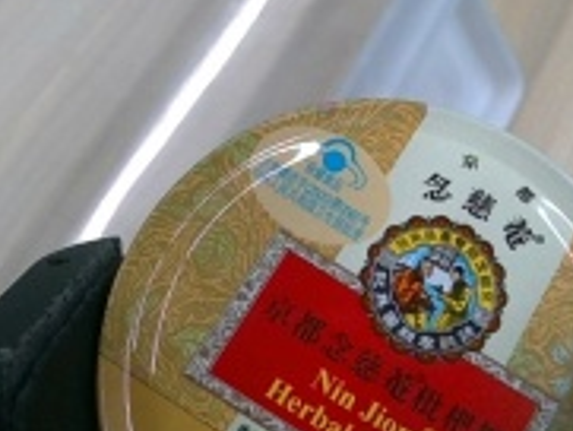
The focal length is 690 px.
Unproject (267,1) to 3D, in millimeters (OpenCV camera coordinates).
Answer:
(-7, -82, 268)

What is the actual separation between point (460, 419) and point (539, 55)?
0.22 m

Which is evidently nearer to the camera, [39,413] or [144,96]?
[39,413]

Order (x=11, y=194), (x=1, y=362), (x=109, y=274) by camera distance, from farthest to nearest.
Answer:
(x=11, y=194) > (x=109, y=274) > (x=1, y=362)

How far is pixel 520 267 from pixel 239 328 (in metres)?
0.03

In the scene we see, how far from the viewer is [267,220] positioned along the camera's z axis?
0.08 meters

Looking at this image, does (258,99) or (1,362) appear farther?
(258,99)

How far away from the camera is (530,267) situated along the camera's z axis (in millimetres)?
79

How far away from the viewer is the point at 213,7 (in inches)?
10.48

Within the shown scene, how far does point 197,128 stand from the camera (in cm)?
24.9

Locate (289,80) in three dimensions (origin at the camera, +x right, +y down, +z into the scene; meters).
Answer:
(0.001, -0.050, 0.257)

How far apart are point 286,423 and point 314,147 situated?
3.2 cm

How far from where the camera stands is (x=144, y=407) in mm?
78

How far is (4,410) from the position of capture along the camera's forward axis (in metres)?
0.07

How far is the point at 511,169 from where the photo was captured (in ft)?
0.27

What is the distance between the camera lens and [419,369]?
7.8cm

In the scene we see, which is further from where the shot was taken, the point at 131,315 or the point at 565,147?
the point at 565,147

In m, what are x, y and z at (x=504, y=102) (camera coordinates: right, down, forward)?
(0.063, -0.032, 0.196)

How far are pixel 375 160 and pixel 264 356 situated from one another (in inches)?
1.04

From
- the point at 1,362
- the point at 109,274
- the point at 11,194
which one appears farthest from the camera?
the point at 11,194

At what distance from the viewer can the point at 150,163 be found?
24.5cm

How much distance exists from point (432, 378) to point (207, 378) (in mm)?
26
